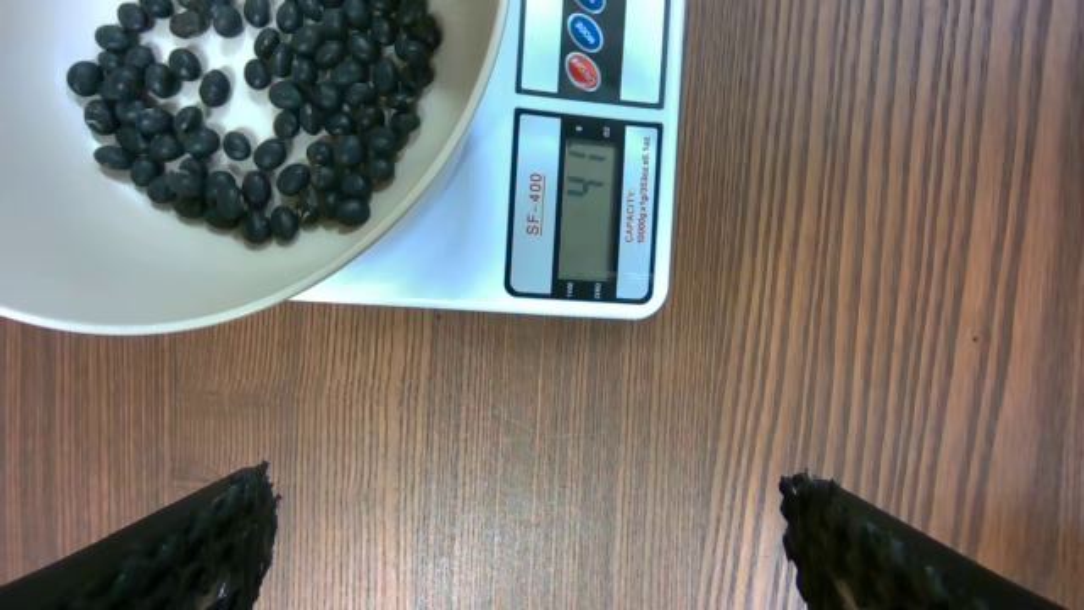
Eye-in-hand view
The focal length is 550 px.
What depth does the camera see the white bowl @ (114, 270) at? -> Looking through the camera, the white bowl @ (114, 270) is about 5.9 in away.
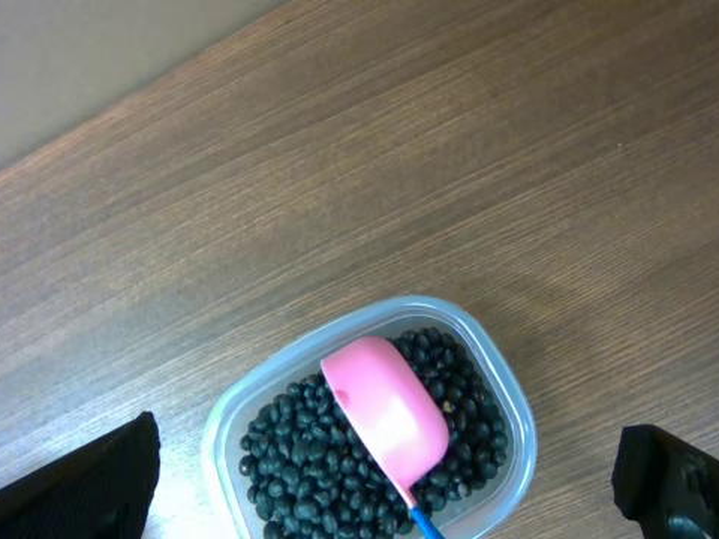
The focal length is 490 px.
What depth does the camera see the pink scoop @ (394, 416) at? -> Looking through the camera, the pink scoop @ (394, 416) is about 8.5 in away.
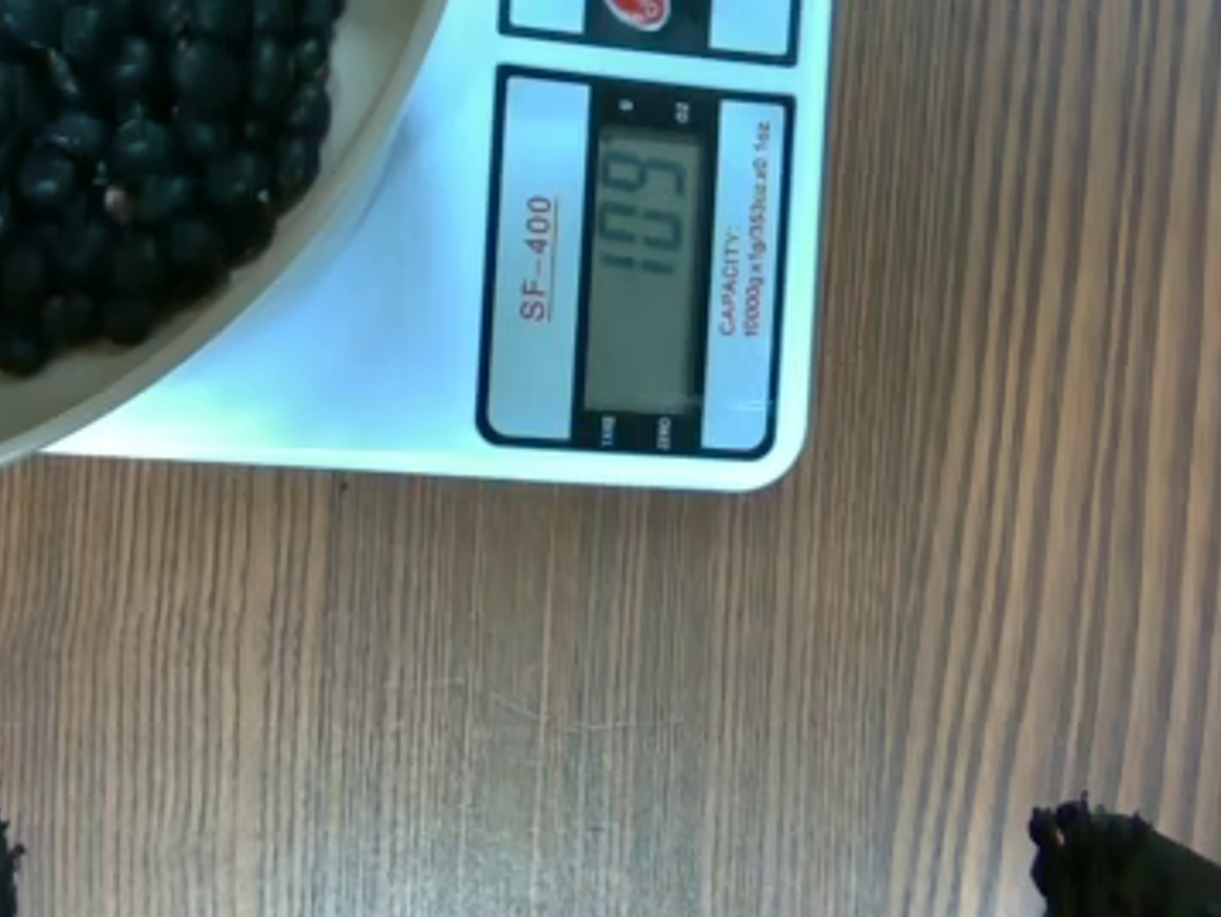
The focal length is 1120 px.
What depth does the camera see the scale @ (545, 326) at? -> Looking through the camera, the scale @ (545, 326) is about 7.9 in away.
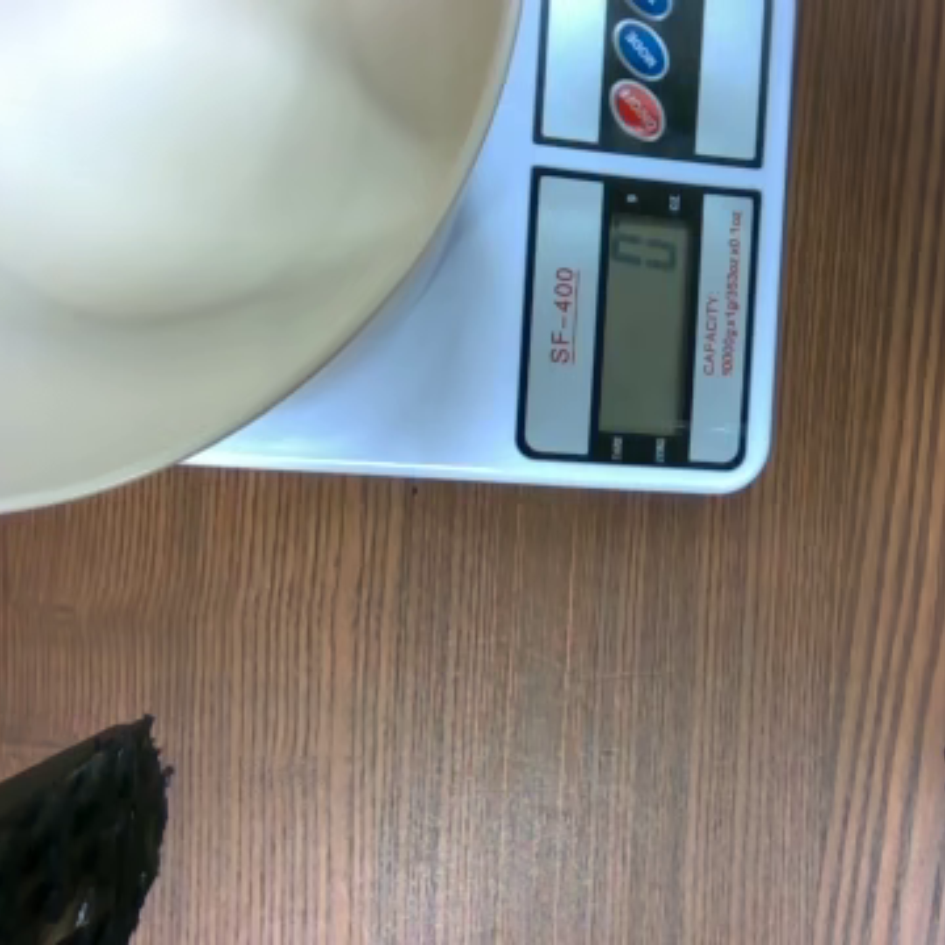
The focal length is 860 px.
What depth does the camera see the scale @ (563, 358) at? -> Looking through the camera, the scale @ (563, 358) is about 7.9 in away.
